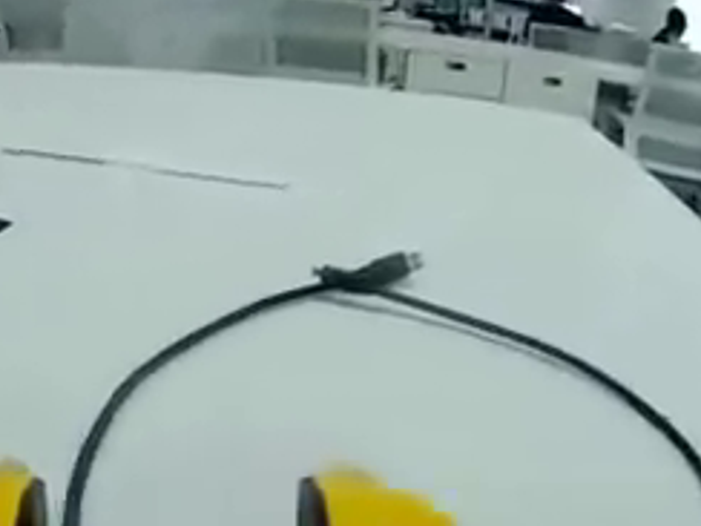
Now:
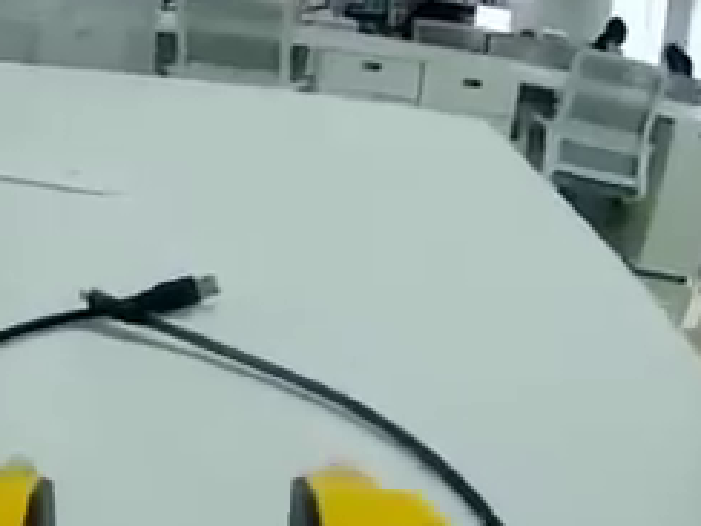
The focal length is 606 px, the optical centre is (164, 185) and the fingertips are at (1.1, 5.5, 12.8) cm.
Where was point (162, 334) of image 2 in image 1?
[390, 302]
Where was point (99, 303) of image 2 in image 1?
[329, 277]
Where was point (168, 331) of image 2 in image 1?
[395, 300]
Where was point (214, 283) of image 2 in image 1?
[418, 258]
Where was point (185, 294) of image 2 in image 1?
[397, 269]
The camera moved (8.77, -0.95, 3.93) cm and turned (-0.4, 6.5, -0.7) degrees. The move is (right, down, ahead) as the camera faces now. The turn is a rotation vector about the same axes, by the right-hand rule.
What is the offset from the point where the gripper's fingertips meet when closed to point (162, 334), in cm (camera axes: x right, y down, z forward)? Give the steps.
Match in image 1: (390, 302)
Lens distortion: too large to triangulate
Depth by eye ≈ 30.7 cm
Right of the camera ≈ -0.1 cm
Down from the camera ≈ 7.7 cm
Offset = (right, down, depth) − fingertips = (-0.1, 7.7, 30.7) − (1.1, 5.5, 12.8) = (-1.2, 2.2, 17.9) cm
Between the fingers? no
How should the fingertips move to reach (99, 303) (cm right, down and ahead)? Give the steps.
Match in image 1: (329, 277)
Lens distortion: small
Corrected for the turn = (329, 277) rotated by (0.4, -6.5, 0.7) degrees = (256, 272)
Shift in x = 256 − 99 = 157 px
Pixels from centre = 256 − 164 = 92 px
Depth = (focal length × move right − pixels from centre × move ahead) ÷ shift = (606 × 8.77 − 92 × 3.93) ÷ 157 = (5314.62 − 361.56) ÷ 157 = 4953.06 ÷ 157 = 31.5 cm
Right of the camera = (x − centre x) × depth ÷ focal length = (99 − 164) × 31.5 ÷ 606 = -3.4 cm
Down from the camera = (y − centre y) × depth ÷ focal length = (303 − 185) × 31.5 ÷ 606 = 6.1 cm
Offset = (right, down, depth) − fingertips = (-3.4, 6.1, 31.5) − (1.1, 5.5, 12.8) = (-4.5, 0.6, 18.7) cm
Between the fingers? no
